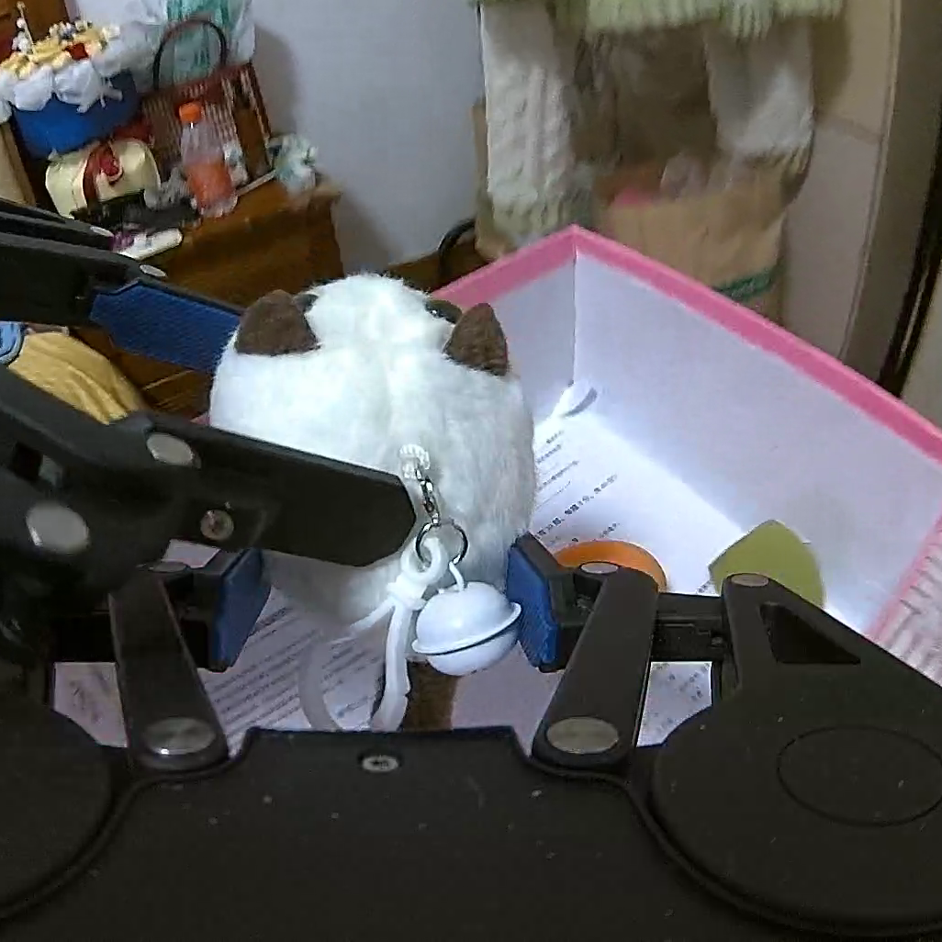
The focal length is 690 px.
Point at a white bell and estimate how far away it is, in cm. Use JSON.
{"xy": [467, 624], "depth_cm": 11.5}
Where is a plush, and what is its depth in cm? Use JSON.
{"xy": [360, 367], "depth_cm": 13.3}
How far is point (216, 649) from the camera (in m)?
0.101
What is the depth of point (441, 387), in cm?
13.5
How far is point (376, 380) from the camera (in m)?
0.132
